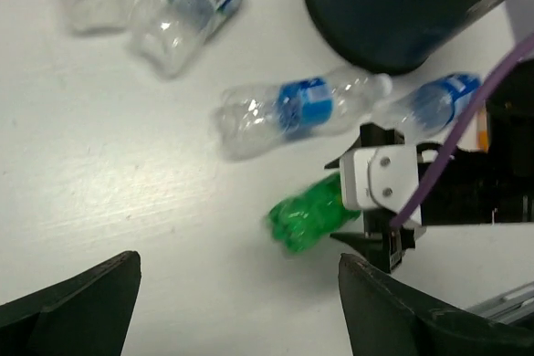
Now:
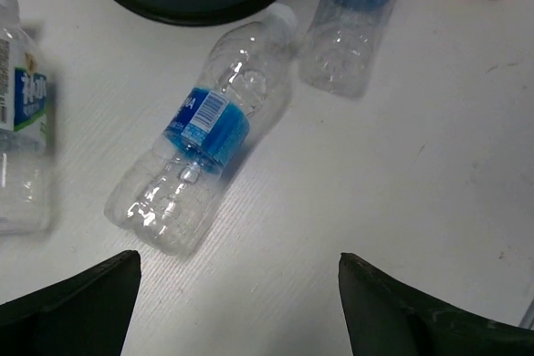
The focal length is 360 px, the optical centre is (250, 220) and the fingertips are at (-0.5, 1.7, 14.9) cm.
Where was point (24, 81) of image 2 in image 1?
out of view
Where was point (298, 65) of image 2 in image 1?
[368, 117]
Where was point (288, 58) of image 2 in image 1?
[365, 109]
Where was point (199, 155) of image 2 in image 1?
[292, 110]
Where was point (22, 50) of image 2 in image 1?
out of view
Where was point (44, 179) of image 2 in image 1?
[193, 47]
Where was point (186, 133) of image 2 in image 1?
[301, 92]
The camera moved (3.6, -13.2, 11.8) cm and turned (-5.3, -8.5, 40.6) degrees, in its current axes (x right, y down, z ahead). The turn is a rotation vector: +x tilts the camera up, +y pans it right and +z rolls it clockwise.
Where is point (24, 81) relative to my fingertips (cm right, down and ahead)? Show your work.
Same point in image 1: out of view, so can't triangulate
Depth ≈ 27.0 cm
Right of the camera ≈ -17.2 cm
Down from the camera ≈ -10.6 cm
Offset = (right, down, depth) - fingertips = (-17.2, -10.6, 27.0) - (-0.5, 1.7, 14.9) = (-16.7, -12.3, 12.1) cm
Is that point where the fingertips would close? no
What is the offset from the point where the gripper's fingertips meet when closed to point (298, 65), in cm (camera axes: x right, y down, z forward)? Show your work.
Same point in image 1: (368, 117)
Lens distortion: small
Corrected for the turn = (368, 117) rotated by (5.3, 8.5, -40.6) degrees = (314, 1)
Disparity in y = 1 - 65 = -64 px
Pixels from centre = 1 - 220 = -219 px
Depth = (focal length × move down - pixels from centre × move ahead) / disparity = (360 × (-13.2) - (-219) × 11.8) / (-64) = (-4752 - (-2584.2)) / (-64) = -2167.8 / (-64) = 33.9 cm
Right of the camera ≈ 4.6 cm
Down from the camera ≈ -14.8 cm
Offset = (right, down, depth) - fingertips = (4.6, -14.8, 33.9) - (-0.5, 1.7, 14.9) = (5.1, -16.5, 19.0) cm
Is that point where the fingertips would close? no
